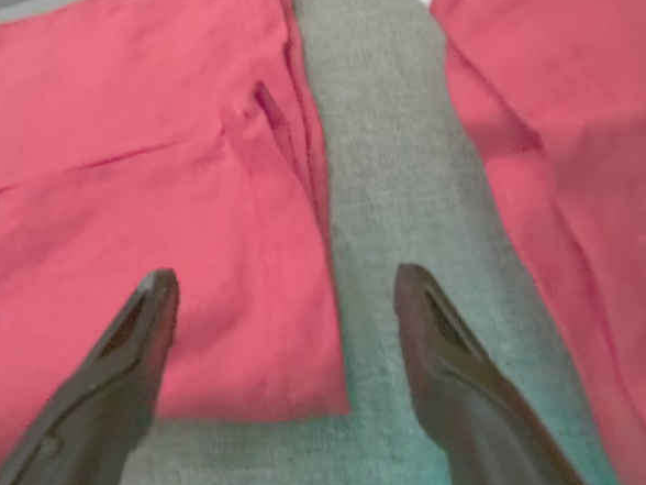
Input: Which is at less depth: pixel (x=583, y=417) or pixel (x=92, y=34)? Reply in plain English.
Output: Pixel (x=583, y=417), it seems.
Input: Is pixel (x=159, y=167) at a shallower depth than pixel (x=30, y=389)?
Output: No
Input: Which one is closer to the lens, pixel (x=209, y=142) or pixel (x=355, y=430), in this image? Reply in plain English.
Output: Pixel (x=355, y=430), by the look of it.
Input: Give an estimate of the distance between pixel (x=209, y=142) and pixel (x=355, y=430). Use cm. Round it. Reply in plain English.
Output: Straight line: 9 centimeters.
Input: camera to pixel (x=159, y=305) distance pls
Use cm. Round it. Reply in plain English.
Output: Depth: 9 centimeters.
